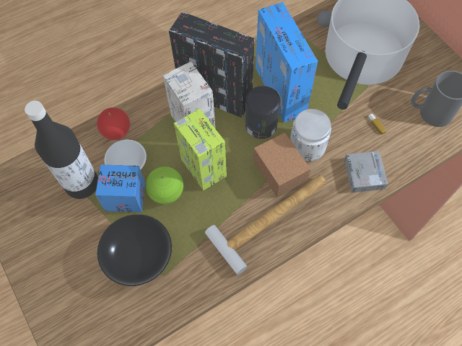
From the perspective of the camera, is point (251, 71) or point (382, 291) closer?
point (251, 71)

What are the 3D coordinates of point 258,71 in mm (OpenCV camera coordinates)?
(66, -248, 1275)

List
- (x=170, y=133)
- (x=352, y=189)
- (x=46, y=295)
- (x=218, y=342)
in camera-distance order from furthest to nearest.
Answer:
(x=218, y=342), (x=170, y=133), (x=352, y=189), (x=46, y=295)

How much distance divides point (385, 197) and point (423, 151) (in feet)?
0.48

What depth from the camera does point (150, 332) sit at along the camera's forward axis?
101.7 centimetres

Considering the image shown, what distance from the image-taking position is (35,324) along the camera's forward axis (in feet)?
3.37

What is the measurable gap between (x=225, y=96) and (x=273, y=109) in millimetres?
130

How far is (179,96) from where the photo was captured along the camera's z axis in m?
1.07

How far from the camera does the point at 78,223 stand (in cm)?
111.8

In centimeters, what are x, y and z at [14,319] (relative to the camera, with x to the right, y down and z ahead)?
(-79.1, 53.6, 191.6)

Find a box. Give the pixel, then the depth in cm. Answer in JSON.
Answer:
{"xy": [365, 171], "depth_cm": 113.2}

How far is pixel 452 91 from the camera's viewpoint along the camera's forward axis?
46.96 inches

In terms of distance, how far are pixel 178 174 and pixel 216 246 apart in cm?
17.0

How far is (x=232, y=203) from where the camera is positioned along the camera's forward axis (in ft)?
3.71

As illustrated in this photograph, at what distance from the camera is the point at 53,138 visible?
37.31 inches

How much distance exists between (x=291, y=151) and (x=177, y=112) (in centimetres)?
26.2

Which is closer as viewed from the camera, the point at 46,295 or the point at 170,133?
the point at 46,295

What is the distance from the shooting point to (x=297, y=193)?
111.3cm
